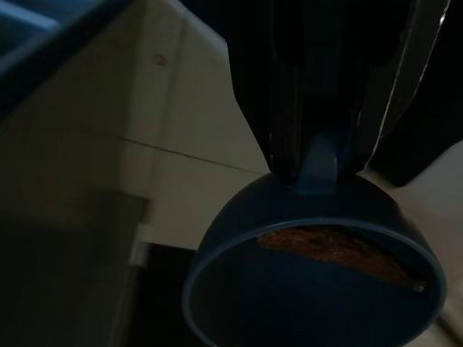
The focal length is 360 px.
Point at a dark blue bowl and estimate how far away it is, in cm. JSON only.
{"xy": [274, 308], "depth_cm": 16.7}
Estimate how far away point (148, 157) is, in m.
0.838
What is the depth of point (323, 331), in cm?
16.0
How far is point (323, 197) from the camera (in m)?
0.093
